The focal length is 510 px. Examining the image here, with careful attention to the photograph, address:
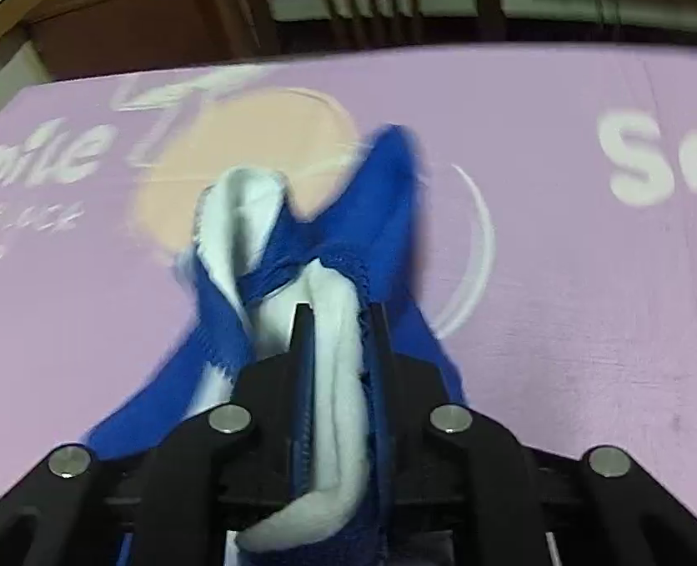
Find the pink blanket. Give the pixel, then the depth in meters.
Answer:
(677, 357), 0.192 meters

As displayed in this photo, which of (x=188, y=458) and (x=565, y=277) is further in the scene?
(x=565, y=277)

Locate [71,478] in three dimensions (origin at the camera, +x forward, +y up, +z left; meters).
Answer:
(0.067, -0.031, 0.041)

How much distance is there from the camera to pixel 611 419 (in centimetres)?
18.8

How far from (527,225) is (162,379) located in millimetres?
189

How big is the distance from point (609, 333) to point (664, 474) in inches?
2.71

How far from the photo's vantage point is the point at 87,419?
0.235 m

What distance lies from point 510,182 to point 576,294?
76 mm

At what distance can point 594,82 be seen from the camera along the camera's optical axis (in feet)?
0.954

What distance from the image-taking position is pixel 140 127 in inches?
14.61

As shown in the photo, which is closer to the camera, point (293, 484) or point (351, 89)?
point (293, 484)

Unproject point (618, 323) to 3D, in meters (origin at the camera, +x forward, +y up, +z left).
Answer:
(0.208, -0.022, -0.119)

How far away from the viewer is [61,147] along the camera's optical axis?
0.388m

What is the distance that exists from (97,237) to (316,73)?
19.6 centimetres

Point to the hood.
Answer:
(335, 398)

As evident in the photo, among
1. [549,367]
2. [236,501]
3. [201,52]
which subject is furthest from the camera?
[201,52]

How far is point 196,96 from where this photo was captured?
37.6 cm

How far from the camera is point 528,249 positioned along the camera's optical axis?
0.240 meters

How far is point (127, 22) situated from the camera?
3.176ft
